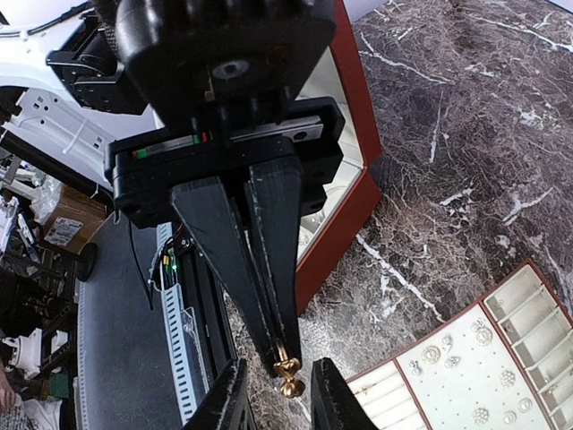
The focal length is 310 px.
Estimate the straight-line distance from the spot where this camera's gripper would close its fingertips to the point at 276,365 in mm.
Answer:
2

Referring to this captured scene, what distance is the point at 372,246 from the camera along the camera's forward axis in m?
0.322

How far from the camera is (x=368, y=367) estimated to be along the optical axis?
251 millimetres

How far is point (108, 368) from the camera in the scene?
1.612 ft

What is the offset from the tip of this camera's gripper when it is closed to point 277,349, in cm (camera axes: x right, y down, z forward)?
(0.0, -0.5, 0.6)

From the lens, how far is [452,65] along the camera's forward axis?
350mm

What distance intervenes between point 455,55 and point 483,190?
0.227 m

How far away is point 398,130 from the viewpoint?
14.26 inches

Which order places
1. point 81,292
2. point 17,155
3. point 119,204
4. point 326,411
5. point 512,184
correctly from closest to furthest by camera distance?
point 326,411
point 119,204
point 512,184
point 17,155
point 81,292

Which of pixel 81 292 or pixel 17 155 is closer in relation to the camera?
pixel 17 155

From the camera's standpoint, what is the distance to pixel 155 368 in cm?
42.2

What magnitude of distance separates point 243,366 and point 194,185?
6.1 centimetres

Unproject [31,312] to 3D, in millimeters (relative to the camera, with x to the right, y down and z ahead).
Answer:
(-2125, 834, 1968)

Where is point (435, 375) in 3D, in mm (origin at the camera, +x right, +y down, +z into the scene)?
(134, 136, 212)

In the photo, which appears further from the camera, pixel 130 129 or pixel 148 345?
pixel 130 129

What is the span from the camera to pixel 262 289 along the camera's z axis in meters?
0.103

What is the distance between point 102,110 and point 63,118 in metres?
0.210

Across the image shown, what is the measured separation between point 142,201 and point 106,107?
5.00 inches

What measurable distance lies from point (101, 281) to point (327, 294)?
56.5 cm

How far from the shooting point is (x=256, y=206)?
0.338 ft

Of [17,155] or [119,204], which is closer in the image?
[119,204]

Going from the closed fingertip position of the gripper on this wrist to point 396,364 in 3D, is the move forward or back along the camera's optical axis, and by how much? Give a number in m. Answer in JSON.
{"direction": "forward", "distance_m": 0.144}

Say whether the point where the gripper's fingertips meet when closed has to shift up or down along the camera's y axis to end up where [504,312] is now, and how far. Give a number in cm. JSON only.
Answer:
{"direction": "down", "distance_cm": 3.0}

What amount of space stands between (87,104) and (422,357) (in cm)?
33.5

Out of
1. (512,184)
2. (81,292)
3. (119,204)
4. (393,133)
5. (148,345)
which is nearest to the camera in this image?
(119,204)

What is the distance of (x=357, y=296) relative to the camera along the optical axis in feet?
1.011

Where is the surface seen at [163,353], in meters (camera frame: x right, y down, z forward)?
(-0.179, 0.215, 0.425)
